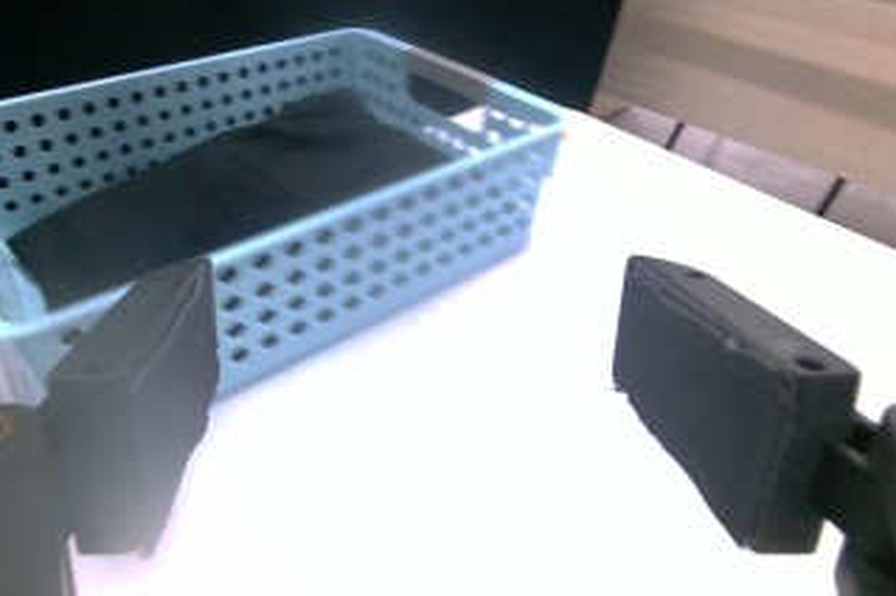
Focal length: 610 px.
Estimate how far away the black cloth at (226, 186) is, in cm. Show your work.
Real size ≈ 24.6 cm
Edge pixels: (23, 263), (386, 126)
Size in the image = √((386 − 23)² + (263 − 126)²) = 388 px
Depth = focal length × real size ÷ size in the image = 610 × 24.6 ÷ 388 = 38.7 cm
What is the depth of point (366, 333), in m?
0.314
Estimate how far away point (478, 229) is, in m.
0.326
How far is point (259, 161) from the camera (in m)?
0.401
